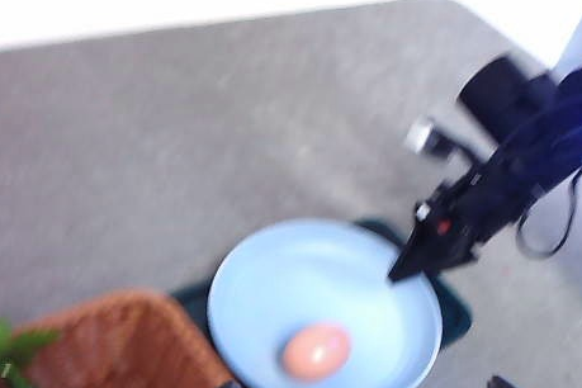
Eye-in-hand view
Query: Which is the smaller object in reality, the plate seen at x=331, y=269 or the egg?
Result: the egg
Query: Which way across the photo must the basket seen at x=141, y=356 be dragged so that it reaches the egg? Answer right or left.
Result: right
Query: The plate seen at x=331, y=269 is the destination. Which way should the basket seen at x=141, y=356 be pushed: left or right?
Result: right
Query: relative to the egg, is the plate seen at x=331, y=269 down or up in the photo
Result: up
Query: Considering only the image's vertical axis, to reach the basket seen at x=141, y=356, which way does the plate seen at x=331, y=269 need to move?
Result: down
